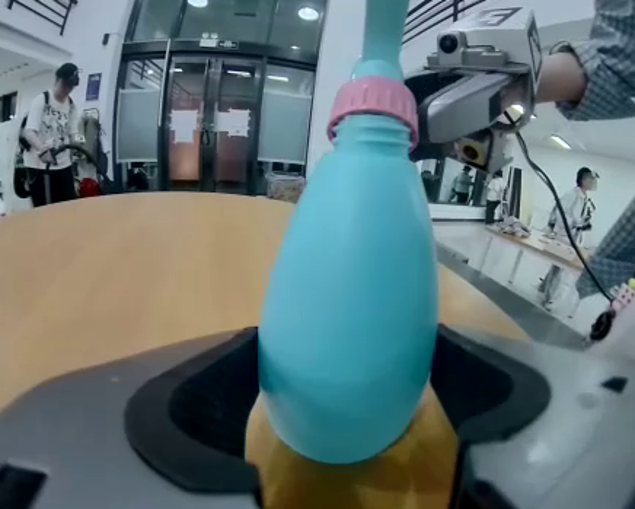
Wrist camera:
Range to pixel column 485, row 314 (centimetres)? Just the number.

20.9

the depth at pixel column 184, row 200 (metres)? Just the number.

0.544

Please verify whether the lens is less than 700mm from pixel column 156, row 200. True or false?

True.

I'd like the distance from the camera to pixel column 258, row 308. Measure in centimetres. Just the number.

20.9

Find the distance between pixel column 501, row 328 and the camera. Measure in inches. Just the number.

7.3

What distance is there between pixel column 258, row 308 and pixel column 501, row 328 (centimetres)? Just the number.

25.0

